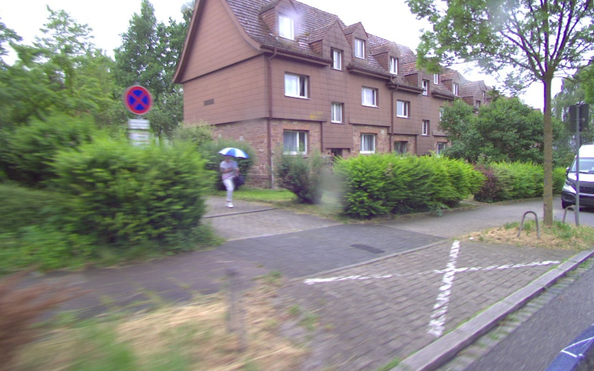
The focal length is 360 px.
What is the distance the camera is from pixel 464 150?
21.5 m

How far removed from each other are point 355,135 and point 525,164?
27.6ft

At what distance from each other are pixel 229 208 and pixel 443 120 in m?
17.3

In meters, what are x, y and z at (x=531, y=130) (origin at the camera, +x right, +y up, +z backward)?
(12.31, 2.79, -19.64)

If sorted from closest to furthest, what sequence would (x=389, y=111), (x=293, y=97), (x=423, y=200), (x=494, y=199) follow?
(x=423, y=200) → (x=494, y=199) → (x=293, y=97) → (x=389, y=111)

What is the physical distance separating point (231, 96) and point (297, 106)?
11.2 ft

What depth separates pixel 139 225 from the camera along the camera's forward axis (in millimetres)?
5535

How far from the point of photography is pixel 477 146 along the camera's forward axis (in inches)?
832

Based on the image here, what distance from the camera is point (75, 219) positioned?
16.7ft

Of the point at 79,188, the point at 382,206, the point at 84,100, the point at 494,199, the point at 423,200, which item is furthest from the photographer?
the point at 494,199

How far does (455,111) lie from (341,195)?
1615 cm

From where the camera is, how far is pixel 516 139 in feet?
64.5

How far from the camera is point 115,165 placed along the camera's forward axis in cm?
516

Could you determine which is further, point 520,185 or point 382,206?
point 520,185

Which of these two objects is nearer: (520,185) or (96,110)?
(96,110)

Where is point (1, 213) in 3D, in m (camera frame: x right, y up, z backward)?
(-4.25, -0.39, -5.07)

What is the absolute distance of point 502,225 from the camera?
28.9ft

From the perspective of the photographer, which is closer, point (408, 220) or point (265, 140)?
point (408, 220)

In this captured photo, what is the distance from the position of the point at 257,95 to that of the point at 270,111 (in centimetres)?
102

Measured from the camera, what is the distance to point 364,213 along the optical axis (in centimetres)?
936

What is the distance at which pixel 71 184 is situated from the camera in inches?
208

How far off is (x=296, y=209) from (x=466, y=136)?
1524 centimetres

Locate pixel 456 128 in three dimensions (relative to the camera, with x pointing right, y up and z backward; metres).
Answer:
(9.83, 3.43, -22.80)
